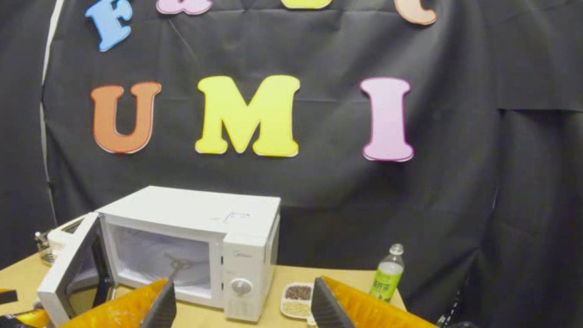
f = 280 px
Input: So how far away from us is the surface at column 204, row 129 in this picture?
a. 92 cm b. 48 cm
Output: a.
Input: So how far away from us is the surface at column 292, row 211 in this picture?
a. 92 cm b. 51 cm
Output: a.
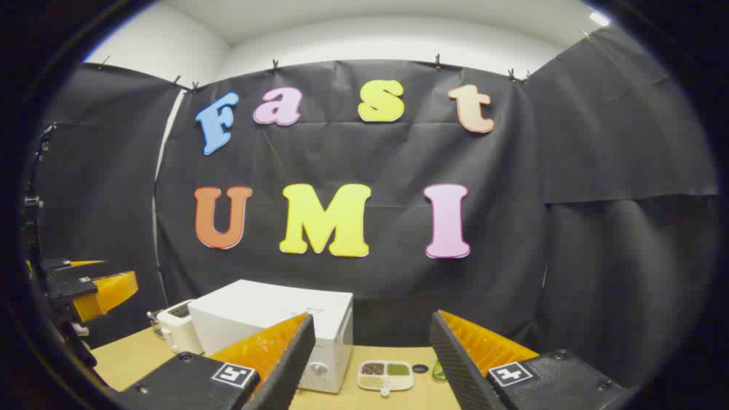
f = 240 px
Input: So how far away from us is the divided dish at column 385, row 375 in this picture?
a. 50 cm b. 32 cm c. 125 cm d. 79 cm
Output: a.
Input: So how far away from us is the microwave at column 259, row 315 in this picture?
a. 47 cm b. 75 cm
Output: a.
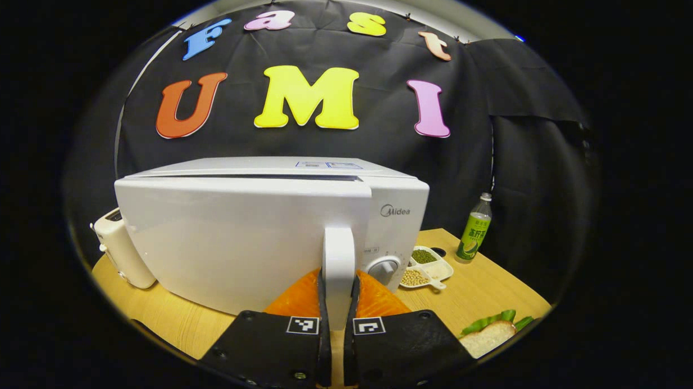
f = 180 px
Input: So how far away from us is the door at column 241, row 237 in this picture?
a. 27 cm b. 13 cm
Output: b.
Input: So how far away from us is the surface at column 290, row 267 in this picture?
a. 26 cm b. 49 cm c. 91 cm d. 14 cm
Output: d.
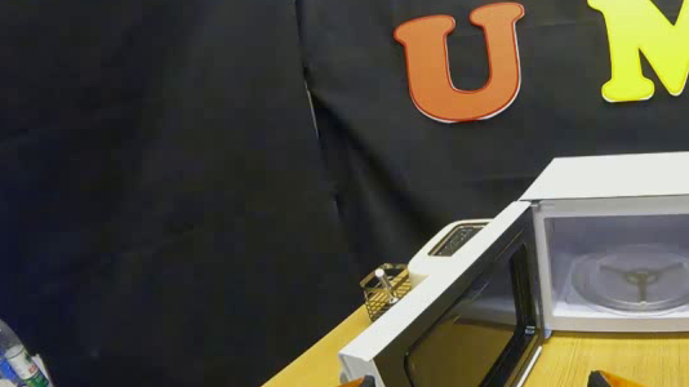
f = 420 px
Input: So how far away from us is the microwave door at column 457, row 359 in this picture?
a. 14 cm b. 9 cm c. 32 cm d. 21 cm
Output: c.
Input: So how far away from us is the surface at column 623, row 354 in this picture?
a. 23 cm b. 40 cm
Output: b.
